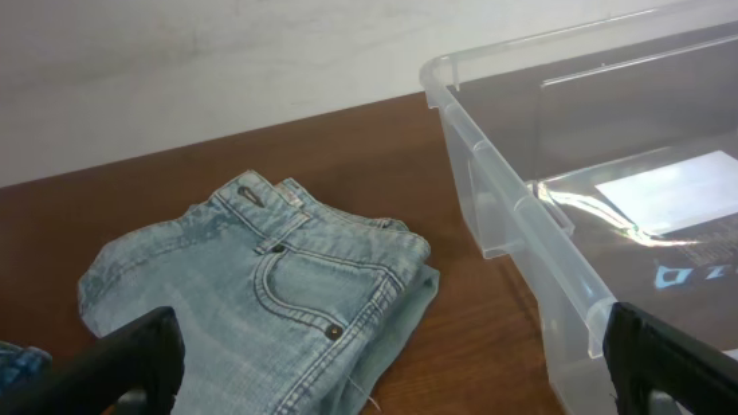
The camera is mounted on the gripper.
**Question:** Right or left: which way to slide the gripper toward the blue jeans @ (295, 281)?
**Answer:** Measured against the claw, the blue jeans @ (295, 281) lie left.

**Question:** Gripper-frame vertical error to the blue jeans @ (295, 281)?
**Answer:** The gripper's vertical error to the blue jeans @ (295, 281), expressed in its own frame, is 0.127 metres down.

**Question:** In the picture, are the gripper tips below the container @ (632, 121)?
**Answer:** Yes.

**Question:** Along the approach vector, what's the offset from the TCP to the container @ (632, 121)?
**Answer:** The remaining forward travel before the fingers are even with the container @ (632, 121) is 0.300 metres.

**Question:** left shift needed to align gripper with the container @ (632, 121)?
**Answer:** No

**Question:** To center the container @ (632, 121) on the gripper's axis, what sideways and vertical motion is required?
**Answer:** The alignment correction needed for the container @ (632, 121) in the end effector's frame is 0.210 metres right and 0.056 metres down.

